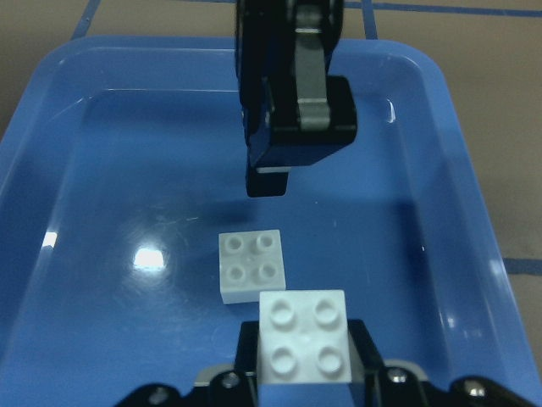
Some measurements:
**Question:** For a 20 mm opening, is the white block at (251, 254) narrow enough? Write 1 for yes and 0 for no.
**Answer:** 0

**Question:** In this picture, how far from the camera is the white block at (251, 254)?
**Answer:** around 196 mm

